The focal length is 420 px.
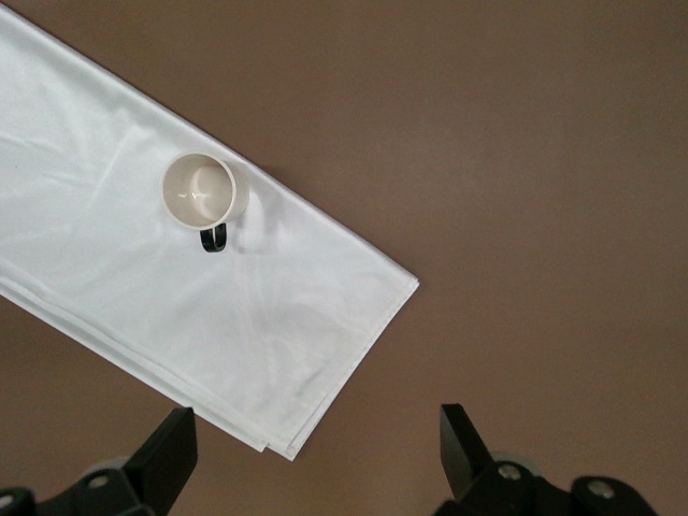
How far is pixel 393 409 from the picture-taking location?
610 mm

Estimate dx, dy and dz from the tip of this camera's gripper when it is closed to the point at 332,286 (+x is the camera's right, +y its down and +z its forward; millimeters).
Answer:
(-9, -22, 422)

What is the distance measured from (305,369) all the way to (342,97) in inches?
15.06

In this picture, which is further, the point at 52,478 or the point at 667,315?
the point at 52,478

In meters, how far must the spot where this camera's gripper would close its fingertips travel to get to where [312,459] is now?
0.520

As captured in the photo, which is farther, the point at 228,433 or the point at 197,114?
the point at 228,433

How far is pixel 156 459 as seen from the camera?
117 millimetres

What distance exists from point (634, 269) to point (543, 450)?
29.5 cm

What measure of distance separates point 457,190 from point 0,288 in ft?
2.182

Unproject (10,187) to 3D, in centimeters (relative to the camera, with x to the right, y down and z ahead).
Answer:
(-47.2, -10.1, 57.8)

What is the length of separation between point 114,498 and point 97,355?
0.605m

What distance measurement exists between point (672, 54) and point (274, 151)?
536mm

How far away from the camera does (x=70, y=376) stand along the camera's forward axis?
61.3cm

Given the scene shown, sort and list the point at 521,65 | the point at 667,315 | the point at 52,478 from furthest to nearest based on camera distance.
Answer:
1. the point at 52,478
2. the point at 667,315
3. the point at 521,65

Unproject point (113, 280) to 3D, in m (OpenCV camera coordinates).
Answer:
(-0.335, 0.029, 0.593)

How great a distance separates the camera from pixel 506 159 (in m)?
0.560

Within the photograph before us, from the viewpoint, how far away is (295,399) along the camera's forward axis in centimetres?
60.8

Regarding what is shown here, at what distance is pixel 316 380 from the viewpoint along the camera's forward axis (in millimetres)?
604

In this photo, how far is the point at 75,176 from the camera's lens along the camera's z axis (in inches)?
22.58

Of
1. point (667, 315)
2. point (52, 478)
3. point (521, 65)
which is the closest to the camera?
point (521, 65)

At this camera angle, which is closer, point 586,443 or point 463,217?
point 463,217

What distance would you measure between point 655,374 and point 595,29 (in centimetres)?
48.4

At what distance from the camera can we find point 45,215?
0.583 m

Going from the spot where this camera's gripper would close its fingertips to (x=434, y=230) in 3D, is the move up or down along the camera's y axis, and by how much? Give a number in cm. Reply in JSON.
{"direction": "up", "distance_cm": 10.0}

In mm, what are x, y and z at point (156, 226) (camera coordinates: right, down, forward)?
(-267, -47, 582)

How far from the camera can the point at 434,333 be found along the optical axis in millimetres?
594

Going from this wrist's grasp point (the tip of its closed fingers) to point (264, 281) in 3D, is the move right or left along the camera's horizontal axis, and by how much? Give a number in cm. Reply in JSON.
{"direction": "left", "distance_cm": 10.4}
